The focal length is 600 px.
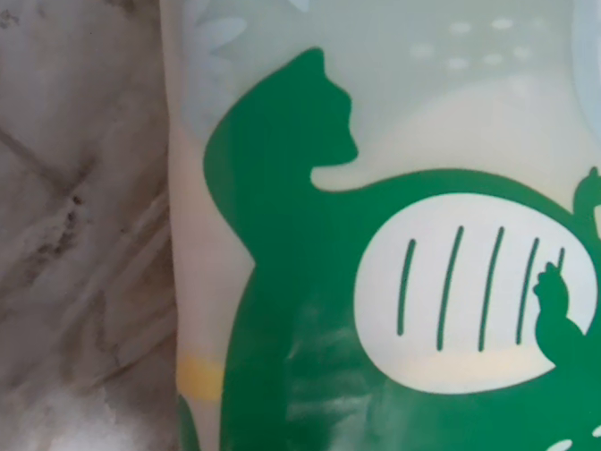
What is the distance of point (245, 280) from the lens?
109 millimetres

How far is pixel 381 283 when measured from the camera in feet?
0.395

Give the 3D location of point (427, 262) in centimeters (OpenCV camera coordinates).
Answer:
(2.5, 0.8, 12.5)

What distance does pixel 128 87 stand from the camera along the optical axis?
0.450 ft

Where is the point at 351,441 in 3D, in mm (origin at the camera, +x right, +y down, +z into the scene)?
(10, 41, 119)

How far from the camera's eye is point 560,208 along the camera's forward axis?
0.143 m

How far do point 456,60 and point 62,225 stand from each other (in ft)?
0.295

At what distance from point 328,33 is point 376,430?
7.3cm

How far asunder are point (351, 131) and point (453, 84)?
26 millimetres

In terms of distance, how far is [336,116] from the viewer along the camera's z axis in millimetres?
115

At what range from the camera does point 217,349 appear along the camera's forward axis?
11.0cm

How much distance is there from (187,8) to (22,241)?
0.195 feet

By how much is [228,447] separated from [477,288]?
0.201 ft

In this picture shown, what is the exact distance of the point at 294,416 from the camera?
4.47 inches

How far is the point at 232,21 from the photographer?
107 millimetres

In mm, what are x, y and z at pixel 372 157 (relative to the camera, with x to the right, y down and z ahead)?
(13, -12, 119)

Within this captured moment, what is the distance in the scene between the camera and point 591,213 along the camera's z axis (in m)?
0.148

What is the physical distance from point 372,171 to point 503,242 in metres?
0.036
